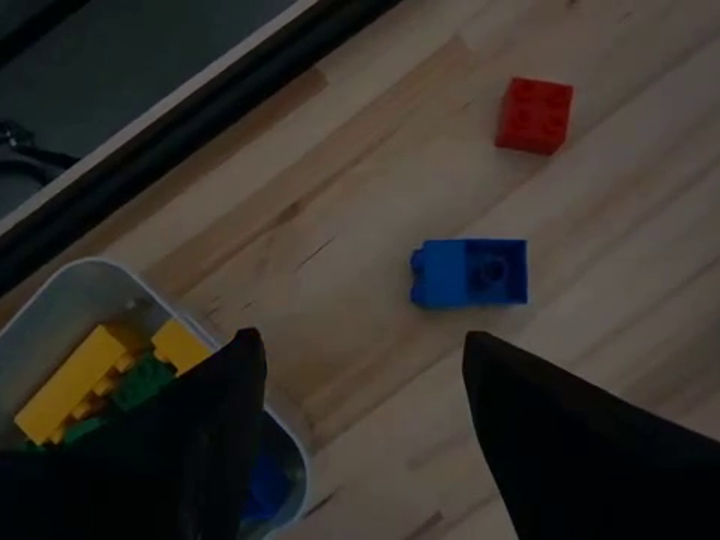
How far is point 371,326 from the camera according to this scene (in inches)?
10.39

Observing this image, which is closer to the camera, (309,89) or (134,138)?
(134,138)

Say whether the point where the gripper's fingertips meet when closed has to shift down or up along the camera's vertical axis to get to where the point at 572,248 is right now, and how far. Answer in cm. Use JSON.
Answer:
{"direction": "up", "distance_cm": 3.2}

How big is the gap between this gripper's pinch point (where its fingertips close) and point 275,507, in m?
0.134

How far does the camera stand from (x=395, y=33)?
290 millimetres

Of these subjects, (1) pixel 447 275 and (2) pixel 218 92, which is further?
(2) pixel 218 92

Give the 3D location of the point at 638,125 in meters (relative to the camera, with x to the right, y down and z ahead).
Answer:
(0.153, -0.080, 0.277)

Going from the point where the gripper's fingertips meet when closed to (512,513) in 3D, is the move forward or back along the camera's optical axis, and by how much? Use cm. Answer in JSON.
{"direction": "back", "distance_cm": 2.1}

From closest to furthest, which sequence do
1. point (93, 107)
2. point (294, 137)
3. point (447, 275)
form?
point (447, 275) → point (294, 137) → point (93, 107)

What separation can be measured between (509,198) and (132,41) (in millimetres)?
1314

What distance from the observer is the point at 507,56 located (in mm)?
286

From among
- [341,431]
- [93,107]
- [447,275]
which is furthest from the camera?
[93,107]

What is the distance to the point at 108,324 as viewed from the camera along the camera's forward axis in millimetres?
240

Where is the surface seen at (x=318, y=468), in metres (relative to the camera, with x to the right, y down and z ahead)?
(-0.022, 0.104, 0.253)

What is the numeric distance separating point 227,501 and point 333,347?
18.7cm

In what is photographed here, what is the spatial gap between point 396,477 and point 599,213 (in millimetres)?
177

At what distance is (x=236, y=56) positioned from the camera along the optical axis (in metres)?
0.277

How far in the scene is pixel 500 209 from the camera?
0.272 meters

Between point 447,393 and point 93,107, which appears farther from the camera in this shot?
point 93,107

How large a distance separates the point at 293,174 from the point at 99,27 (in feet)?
4.326

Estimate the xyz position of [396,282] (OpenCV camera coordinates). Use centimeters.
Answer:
(2.0, 0.7, 26.7)

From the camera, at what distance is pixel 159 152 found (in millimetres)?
268

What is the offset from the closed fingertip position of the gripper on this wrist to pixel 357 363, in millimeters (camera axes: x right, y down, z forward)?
(-4, 30, 151)

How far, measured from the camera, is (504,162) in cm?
27.6

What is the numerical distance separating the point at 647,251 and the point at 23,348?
0.310 m

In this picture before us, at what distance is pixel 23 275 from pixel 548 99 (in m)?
0.308

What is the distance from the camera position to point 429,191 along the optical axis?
275 mm
